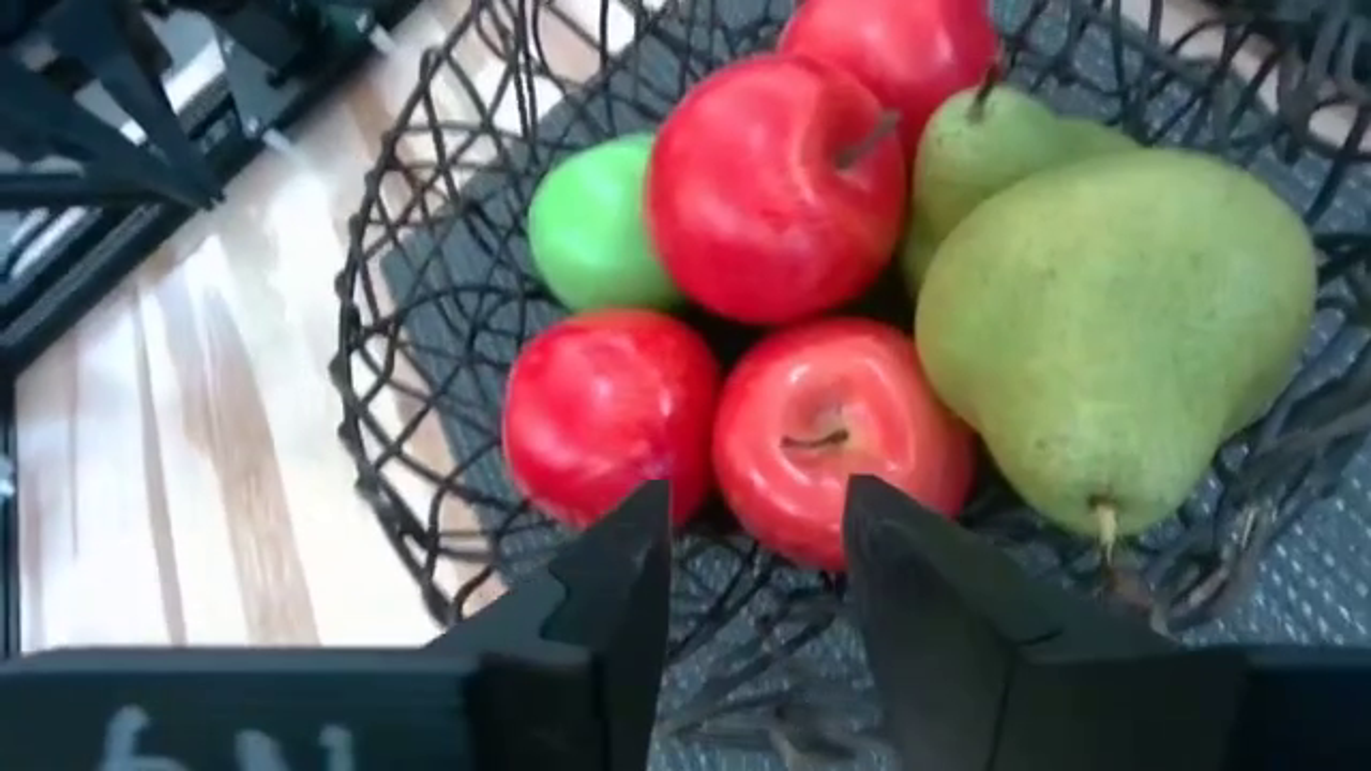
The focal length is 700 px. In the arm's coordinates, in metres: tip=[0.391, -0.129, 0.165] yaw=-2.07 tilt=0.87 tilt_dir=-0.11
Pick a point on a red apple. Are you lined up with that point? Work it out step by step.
Red apple: at (778, 174)
Going straight down, the gripper lands at: (915, 618)
Offset right in the image: about -0.007 m
Offset up in the image: about 0.109 m
Image right, in the arm's axes = (cos(yaw), sin(yaw)) = (cos(-2.07), sin(-2.07)) = (-0.479, -0.878)
Image up, in the arm's axes = (-sin(yaw), cos(yaw)) = (0.878, -0.479)
Move = offset right * image right + offset up * image up = -0.007 * (-0.479, -0.878) + 0.109 * (0.878, -0.479) = (0.099, -0.046) m
Target = tip + move = (0.391, -0.129) + (0.099, -0.046) = (0.490, -0.175) m
Distance to move = sqrt(0.099^2 + (-0.046)^2) = 0.109 m
Lined up (within 0.02 m)? 0.109 >= 0.02, so no
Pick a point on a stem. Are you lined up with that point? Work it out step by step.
Stem: at (887, 121)
Going straight down, the gripper lands at: (915, 618)
Offset right in the image: about 0.023 m (as if seen from straight overhead; perspective puts the point's pixel left of the landing spot)
Offset up in the image: about 0.131 m
Image right, in the arm's axes = (cos(yaw), sin(yaw)) = (cos(-2.07), sin(-2.07)) = (-0.479, -0.878)
Image up, in the arm's axes = (-sin(yaw), cos(yaw)) = (0.878, -0.479)
Move = offset right * image right + offset up * image up = 0.023 * (-0.479, -0.878) + 0.131 * (0.878, -0.479) = (0.104, -0.083) m
Target = tip + move = (0.391, -0.129) + (0.104, -0.083) = (0.495, -0.212) m
Distance to move = sqrt(0.104^2 + (-0.083)^2) = 0.133 m
Lined up (within 0.02 m)? 0.133 >= 0.02, so no
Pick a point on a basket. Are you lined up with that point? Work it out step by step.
Basket: at (416, 360)
Going straight down, the gripper lands at: (915, 618)
Offset right in the image: about -0.250 m
Offset up in the image: about 0.146 m
Image right, in the arm's axes = (cos(yaw), sin(yaw)) = (cos(-2.07), sin(-2.07)) = (-0.479, -0.878)
Image up, in the arm's axes = (-sin(yaw), cos(yaw)) = (0.878, -0.479)
Move = offset right * image right + offset up * image up = -0.250 * (-0.479, -0.878) + 0.146 * (0.878, -0.479) = (0.248, 0.150) m
Target = tip + move = (0.391, -0.129) + (0.248, 0.150) = (0.639, 0.021) m
Distance to move = sqrt(0.248^2 + 0.150^2) = 0.290 m
Lined up (within 0.02 m)? 0.290 >= 0.02, so no
